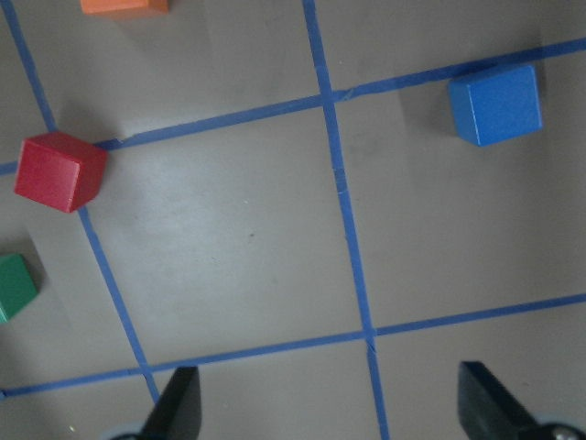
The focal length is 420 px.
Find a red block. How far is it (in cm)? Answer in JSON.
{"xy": [59, 173], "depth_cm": 34.3}
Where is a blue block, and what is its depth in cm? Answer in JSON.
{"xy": [495, 101], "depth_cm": 31.6}
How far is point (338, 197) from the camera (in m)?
0.40
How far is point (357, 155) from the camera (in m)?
0.38
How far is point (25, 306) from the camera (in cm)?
41.6
